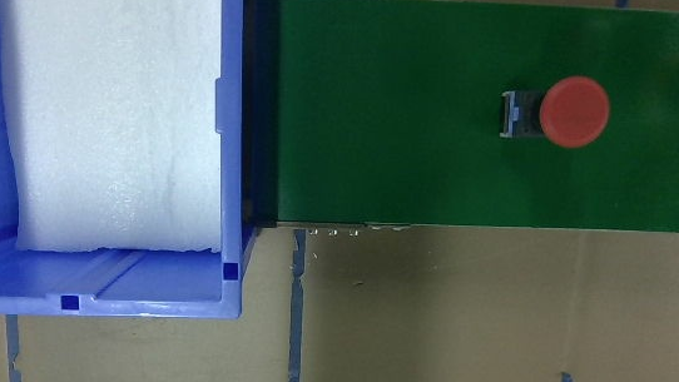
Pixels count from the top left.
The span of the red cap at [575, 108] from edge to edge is 0.039 metres.
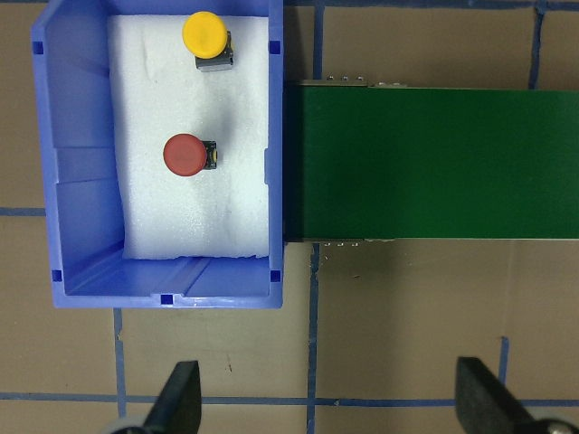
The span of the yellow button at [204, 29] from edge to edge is 0.038 metres.
